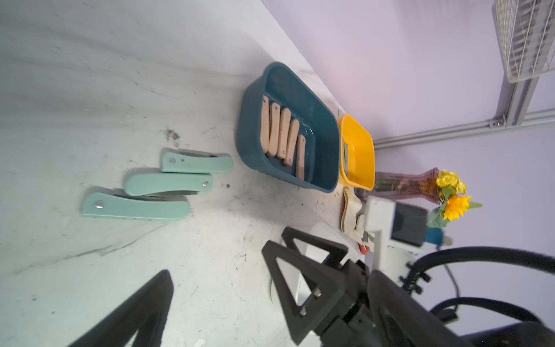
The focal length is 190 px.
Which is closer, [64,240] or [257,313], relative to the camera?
[64,240]

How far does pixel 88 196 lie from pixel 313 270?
214 mm

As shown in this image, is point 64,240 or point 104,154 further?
point 104,154

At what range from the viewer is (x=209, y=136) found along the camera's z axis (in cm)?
27.6

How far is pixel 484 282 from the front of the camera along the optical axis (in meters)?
0.54

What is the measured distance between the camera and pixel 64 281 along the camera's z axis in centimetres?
16.5

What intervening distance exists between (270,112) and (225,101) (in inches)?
3.63

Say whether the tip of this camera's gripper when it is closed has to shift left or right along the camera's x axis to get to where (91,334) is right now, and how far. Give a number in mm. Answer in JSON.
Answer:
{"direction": "left", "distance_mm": 56}

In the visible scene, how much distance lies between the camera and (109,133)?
0.20 metres

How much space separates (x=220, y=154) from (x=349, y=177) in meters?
0.46

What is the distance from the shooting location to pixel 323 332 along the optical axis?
0.17m

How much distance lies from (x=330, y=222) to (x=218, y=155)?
0.36 metres

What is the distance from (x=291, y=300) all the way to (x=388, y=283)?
0.414 feet

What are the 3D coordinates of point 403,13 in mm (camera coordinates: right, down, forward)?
(253, -286, 378)

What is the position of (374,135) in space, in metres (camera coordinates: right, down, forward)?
(0.410, -0.134, 0.789)

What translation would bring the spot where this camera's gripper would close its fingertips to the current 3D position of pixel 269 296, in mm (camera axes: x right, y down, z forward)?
(-7, 153, 241)

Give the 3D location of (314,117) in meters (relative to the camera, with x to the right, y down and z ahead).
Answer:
(0.090, -0.109, 0.428)

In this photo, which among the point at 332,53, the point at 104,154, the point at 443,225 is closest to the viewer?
the point at 104,154

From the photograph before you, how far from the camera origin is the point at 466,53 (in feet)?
1.41

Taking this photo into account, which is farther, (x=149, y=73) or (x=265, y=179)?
(x=265, y=179)

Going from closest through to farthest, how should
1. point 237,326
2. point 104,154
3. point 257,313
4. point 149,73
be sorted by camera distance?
point 104,154
point 149,73
point 237,326
point 257,313

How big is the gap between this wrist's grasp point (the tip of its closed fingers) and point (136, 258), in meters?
0.18

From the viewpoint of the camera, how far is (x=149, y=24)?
0.23 m

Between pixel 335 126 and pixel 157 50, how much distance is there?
34.1cm

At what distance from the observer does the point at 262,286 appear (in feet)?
1.07

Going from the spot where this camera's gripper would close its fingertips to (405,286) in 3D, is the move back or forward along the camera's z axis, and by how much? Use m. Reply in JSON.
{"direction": "forward", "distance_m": 0.070}

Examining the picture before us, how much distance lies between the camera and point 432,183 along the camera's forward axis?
1.683 ft
